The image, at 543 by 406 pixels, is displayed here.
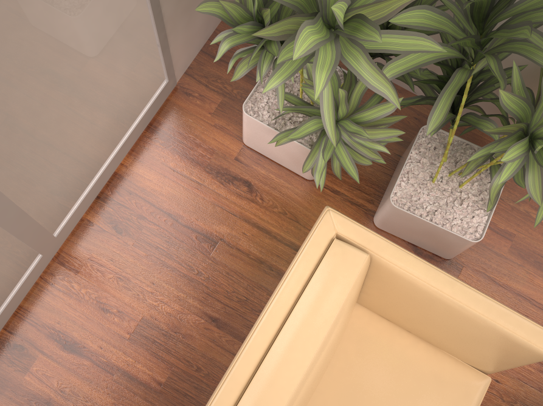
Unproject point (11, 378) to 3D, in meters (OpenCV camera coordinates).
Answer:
(-1.14, 0.77, 2.26)

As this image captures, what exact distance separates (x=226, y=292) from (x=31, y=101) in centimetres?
115

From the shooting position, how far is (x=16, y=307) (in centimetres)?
234

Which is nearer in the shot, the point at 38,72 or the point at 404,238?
the point at 38,72

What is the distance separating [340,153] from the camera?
2155 millimetres

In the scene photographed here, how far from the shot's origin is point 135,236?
2515 mm

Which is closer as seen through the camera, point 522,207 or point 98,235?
point 98,235

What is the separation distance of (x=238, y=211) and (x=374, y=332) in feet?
2.98

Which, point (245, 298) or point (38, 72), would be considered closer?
point (38, 72)

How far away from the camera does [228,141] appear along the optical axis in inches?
107

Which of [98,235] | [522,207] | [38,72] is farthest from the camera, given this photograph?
[522,207]

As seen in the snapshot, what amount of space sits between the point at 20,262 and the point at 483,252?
6.86ft

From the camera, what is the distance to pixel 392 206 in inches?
91.3

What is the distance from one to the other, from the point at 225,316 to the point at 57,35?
1.32 m

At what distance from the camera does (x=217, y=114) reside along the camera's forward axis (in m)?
2.75

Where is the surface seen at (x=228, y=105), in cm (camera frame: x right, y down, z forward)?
(-22, -49, 277)

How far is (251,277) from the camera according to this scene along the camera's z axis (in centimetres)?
248

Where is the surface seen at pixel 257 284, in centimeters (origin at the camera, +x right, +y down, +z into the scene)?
(-6, 38, 247)

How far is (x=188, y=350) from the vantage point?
2.35 meters

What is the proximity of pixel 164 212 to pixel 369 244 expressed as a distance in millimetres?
1177

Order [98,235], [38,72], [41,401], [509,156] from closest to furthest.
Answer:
[509,156] → [38,72] → [41,401] → [98,235]

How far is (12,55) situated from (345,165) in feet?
3.98

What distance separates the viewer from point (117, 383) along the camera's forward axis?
7.48 ft
